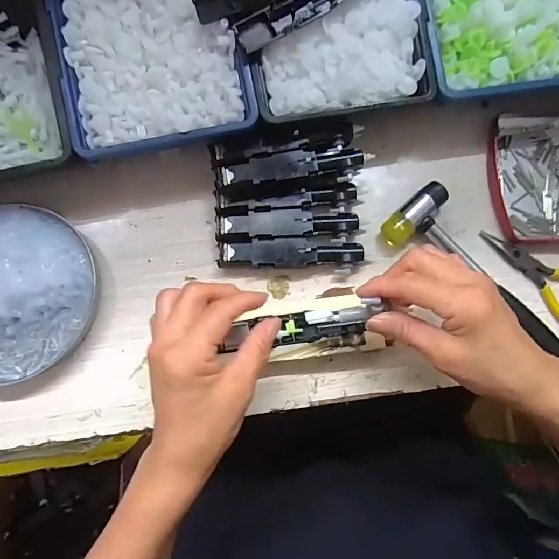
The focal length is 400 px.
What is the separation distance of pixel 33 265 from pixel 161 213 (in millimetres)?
110

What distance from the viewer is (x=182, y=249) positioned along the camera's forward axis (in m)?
0.352

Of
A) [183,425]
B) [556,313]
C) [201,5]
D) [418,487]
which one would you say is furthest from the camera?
[418,487]

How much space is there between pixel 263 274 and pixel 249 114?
0.423 feet

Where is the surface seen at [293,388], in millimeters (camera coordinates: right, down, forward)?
(11, 89, 329)

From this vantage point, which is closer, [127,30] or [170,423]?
[170,423]

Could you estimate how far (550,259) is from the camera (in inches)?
13.71

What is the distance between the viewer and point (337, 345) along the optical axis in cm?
31.5

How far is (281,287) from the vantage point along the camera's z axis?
0.344 metres

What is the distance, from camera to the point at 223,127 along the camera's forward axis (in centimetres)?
31.5

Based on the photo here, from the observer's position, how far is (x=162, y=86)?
1.042 feet

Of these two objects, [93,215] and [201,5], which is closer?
[201,5]

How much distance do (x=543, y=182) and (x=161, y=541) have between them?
41.1 cm

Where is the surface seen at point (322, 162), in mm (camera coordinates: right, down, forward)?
(35, -95, 328)

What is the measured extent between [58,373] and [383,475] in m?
0.310

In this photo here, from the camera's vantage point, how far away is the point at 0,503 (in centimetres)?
71.0

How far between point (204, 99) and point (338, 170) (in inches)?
4.73

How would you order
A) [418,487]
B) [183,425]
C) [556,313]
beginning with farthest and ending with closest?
[418,487], [556,313], [183,425]

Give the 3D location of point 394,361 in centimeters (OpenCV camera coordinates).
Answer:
(9.4, 6.7, 32.9)

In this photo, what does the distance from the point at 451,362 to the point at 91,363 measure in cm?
27.2

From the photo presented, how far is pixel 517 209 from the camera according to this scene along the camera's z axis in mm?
361

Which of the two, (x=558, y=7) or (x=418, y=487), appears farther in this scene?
(x=418, y=487)

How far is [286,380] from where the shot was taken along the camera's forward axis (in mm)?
330
